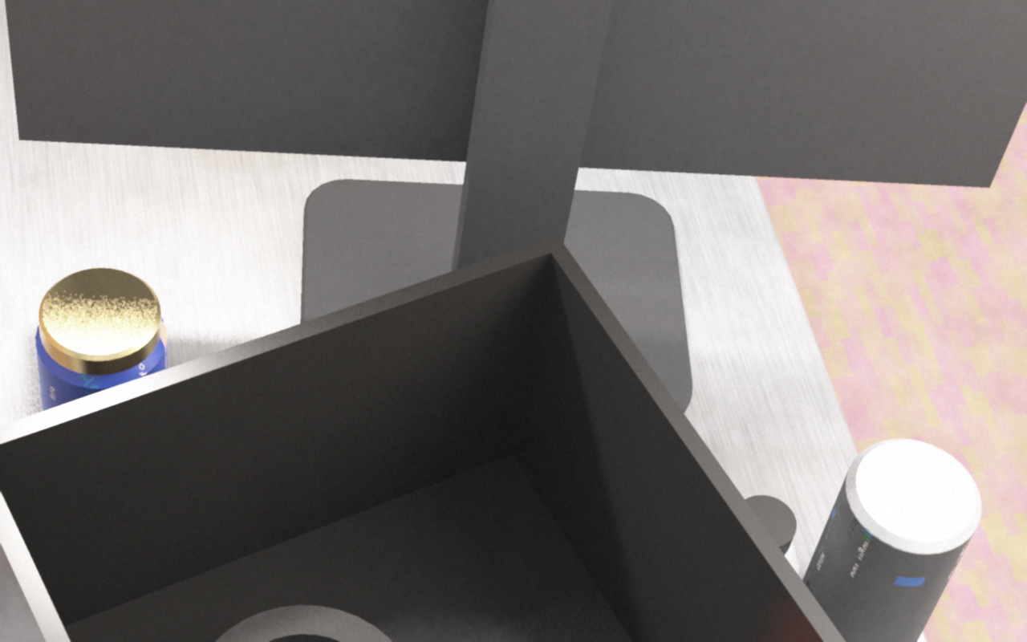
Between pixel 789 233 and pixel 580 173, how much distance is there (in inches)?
47.41

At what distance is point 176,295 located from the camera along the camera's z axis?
1.17 m

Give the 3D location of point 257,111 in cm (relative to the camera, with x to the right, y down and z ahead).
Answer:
(-13.1, -10.7, 105.8)

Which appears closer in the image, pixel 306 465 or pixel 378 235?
pixel 306 465

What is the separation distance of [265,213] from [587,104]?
26.7 cm

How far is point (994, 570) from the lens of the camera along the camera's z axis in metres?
2.17

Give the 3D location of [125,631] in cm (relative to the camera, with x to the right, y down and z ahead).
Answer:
(-19.3, 15.4, 102.8)

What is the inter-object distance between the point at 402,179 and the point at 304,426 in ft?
0.93

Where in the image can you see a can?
(893, 541)

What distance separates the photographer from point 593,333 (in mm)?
981

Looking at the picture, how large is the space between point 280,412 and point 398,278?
0.22m

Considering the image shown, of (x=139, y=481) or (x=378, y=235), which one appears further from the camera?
(x=378, y=235)

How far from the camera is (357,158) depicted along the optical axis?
1.25 meters

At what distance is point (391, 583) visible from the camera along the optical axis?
1063 mm

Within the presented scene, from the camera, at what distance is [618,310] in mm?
1186

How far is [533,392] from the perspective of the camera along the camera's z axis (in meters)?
1.07

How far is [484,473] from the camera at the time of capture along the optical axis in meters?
1.11

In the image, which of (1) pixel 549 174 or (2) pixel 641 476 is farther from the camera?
(1) pixel 549 174
